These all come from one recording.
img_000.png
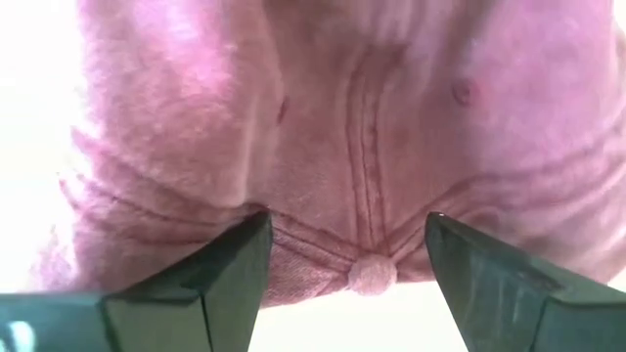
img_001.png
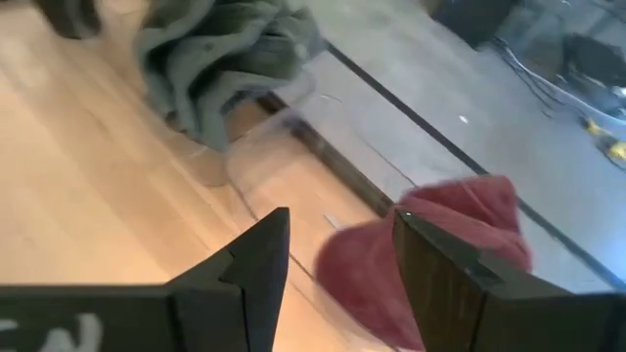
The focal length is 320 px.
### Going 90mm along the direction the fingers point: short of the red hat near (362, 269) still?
yep

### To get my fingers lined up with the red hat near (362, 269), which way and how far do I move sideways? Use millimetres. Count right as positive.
38

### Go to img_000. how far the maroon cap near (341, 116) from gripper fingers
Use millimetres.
39

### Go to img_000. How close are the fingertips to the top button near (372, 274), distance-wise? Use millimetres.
23

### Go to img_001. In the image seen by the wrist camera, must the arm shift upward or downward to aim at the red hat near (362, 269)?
down

